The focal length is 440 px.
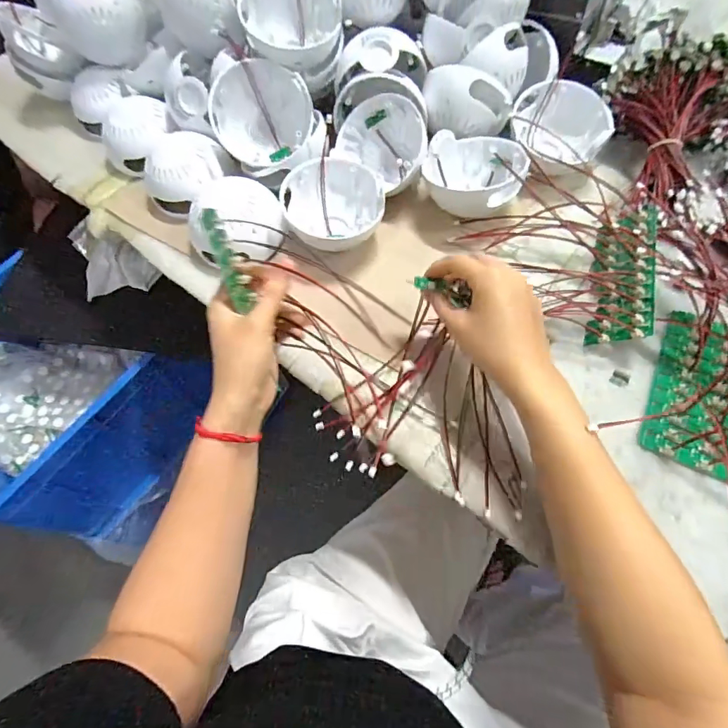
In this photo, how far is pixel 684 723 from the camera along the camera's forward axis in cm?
26.6

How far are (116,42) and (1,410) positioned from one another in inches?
26.20

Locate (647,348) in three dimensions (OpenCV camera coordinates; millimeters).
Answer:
(292, -16, 454)

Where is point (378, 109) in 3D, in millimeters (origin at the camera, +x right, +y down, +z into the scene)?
(17, -306, 528)

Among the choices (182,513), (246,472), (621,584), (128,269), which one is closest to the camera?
(621,584)

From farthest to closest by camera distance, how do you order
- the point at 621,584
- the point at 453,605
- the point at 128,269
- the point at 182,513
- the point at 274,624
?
the point at 128,269 > the point at 453,605 > the point at 274,624 > the point at 182,513 > the point at 621,584

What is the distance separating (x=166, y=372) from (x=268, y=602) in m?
0.445

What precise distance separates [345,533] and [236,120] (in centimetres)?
54.4

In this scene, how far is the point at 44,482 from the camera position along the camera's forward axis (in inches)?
26.84

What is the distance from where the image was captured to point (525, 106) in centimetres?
55.7

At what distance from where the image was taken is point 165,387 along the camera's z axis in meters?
0.800

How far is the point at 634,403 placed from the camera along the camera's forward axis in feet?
1.409

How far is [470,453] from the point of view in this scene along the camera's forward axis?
40.7 cm

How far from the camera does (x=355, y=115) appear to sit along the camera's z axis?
53.5 cm

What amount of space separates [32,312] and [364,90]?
752 millimetres

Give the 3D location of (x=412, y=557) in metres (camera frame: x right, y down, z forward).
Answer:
(0.066, 0.263, 0.598)

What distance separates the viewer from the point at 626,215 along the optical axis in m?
0.479

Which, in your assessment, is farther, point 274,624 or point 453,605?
point 453,605

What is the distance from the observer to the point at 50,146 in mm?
626

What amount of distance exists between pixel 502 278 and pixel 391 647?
41.7 centimetres

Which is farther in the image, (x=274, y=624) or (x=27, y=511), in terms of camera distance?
(x=27, y=511)

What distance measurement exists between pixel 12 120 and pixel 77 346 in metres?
0.402

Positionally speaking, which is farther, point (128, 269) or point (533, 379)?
point (128, 269)
